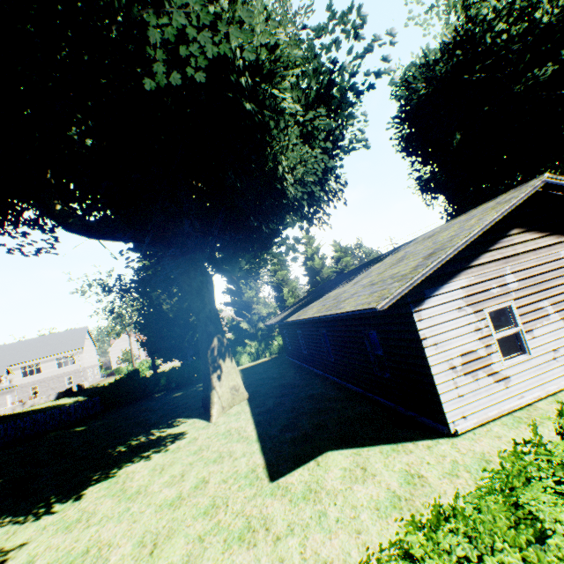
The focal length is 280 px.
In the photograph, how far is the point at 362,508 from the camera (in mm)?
5422

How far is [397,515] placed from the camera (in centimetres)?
503

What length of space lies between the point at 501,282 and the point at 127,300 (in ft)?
251

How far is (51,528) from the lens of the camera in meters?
7.79

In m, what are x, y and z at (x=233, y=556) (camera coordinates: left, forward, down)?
(0.87, 5.11, 4.97)

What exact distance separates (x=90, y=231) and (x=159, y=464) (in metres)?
11.2

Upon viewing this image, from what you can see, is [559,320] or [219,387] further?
[219,387]

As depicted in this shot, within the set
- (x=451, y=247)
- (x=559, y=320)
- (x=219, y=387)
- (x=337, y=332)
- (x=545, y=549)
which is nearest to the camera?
(x=545, y=549)

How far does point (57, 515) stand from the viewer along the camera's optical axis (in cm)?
844

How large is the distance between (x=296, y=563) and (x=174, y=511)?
12.9ft

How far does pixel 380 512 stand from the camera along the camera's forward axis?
5.20m

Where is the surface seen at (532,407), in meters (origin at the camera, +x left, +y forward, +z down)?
(-6.44, 7.24, 3.22)

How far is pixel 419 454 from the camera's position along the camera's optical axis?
659 cm

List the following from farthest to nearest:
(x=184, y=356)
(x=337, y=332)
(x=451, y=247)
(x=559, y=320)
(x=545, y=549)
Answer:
1. (x=184, y=356)
2. (x=337, y=332)
3. (x=559, y=320)
4. (x=451, y=247)
5. (x=545, y=549)

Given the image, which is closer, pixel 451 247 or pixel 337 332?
pixel 451 247

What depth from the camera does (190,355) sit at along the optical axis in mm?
35906

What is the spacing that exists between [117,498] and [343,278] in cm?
1472

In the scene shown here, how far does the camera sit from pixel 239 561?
496 cm

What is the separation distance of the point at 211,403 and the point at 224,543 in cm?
882

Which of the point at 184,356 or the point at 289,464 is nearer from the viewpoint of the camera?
the point at 289,464

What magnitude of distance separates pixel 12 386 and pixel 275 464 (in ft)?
195

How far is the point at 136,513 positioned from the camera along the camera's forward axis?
7379mm

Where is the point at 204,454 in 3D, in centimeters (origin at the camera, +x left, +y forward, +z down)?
(274, 992, 606)
